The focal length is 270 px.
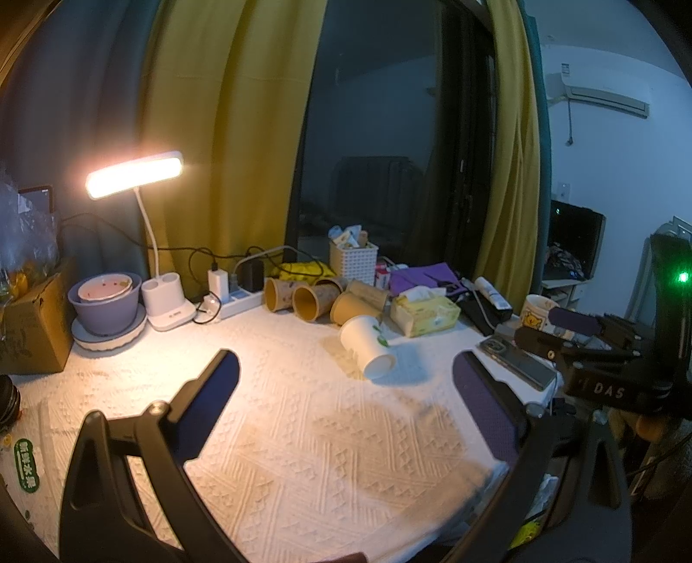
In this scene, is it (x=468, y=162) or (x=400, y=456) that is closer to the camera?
(x=400, y=456)

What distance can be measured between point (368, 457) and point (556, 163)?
2.195 metres

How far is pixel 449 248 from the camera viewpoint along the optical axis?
45.91 inches

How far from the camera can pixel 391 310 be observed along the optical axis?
0.542m

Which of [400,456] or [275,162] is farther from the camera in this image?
[275,162]

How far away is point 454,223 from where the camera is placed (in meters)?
1.121

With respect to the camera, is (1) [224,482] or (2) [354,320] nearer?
(1) [224,482]

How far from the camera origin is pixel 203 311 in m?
0.500

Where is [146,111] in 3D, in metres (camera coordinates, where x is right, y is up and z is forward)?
(-0.343, 0.294, 0.290)

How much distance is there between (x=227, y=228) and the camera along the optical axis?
51.8 centimetres

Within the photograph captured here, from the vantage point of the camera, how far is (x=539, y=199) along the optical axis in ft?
3.044

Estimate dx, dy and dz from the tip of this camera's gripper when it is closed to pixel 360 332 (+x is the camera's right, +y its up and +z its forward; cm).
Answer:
(2.5, -4.2, 25.9)

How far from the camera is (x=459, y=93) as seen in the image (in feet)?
3.101

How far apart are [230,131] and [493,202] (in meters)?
1.042

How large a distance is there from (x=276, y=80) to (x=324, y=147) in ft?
0.953

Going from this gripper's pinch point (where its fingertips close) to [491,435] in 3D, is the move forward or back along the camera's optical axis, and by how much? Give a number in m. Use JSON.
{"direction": "back", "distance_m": 0.057}

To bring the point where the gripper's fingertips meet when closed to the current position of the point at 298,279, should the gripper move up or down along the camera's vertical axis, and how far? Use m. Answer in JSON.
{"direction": "up", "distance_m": 0.036}

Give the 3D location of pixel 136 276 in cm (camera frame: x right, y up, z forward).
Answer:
(-41.2, 0.9, 40.9)

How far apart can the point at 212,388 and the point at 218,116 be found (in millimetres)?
552

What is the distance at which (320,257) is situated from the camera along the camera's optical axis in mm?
815

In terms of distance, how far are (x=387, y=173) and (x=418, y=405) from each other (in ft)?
2.785

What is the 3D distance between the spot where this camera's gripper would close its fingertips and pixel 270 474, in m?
0.198

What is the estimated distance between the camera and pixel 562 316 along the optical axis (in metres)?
0.189

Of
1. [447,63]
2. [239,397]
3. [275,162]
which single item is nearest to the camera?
[239,397]

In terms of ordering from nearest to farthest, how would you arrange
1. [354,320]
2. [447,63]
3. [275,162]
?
[354,320] → [275,162] → [447,63]

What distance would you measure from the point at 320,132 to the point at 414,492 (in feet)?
2.620

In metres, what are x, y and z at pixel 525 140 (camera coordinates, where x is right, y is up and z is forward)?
(0.845, 0.649, 0.891)
